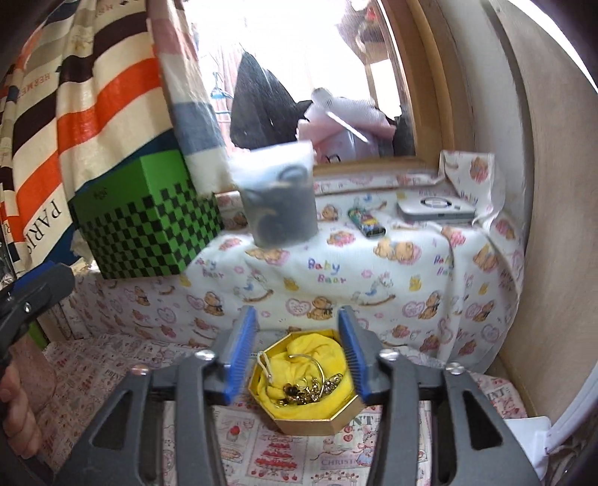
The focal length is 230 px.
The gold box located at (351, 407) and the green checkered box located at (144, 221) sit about 10.7 inches from each other.
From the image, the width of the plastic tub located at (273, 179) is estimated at 2.9 inches.
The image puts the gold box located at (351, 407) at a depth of 6.5 inches.
